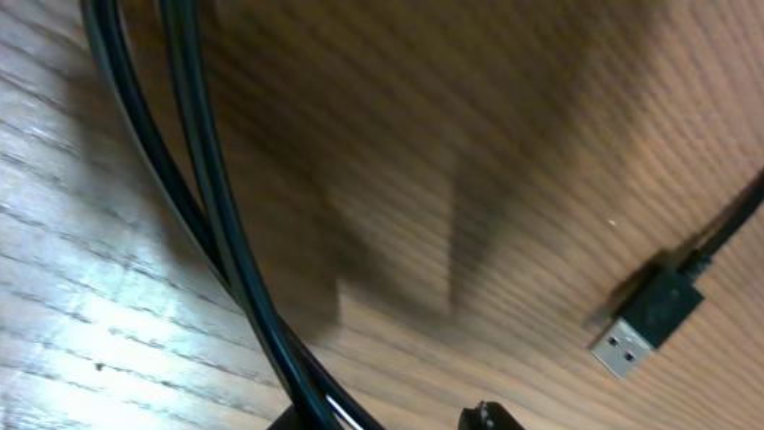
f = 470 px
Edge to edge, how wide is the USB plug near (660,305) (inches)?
0.6 in, roughly.
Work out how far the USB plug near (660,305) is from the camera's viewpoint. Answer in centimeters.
Looks like 13.2 cm.
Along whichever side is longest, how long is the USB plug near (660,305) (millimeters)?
Roughly 35 mm at its longest.
